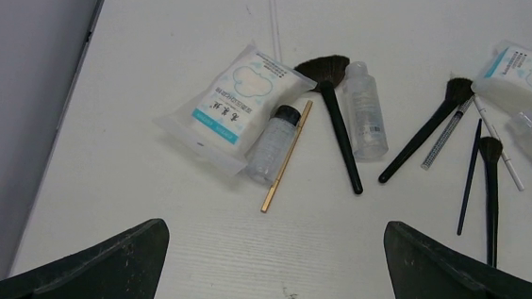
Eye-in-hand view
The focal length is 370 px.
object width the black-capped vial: 33 mm.
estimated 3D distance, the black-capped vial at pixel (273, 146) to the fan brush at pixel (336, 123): 88 mm.
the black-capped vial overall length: 94 mm.
